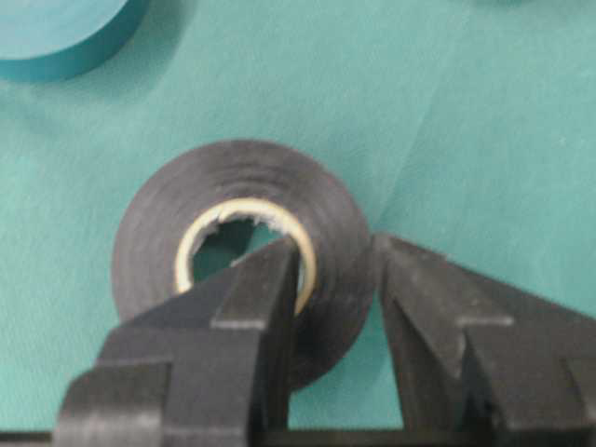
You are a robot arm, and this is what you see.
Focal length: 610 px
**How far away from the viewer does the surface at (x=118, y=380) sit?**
The camera is 77 mm from the surface at (x=118, y=380).

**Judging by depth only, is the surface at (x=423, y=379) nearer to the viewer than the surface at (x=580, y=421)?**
No.

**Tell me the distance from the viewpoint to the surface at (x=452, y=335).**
Around 89 mm.

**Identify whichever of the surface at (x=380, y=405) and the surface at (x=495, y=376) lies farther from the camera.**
The surface at (x=380, y=405) is the more distant one.

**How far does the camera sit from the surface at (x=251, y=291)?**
Around 106 mm.

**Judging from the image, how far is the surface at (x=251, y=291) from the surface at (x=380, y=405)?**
The distance is about 89 mm.

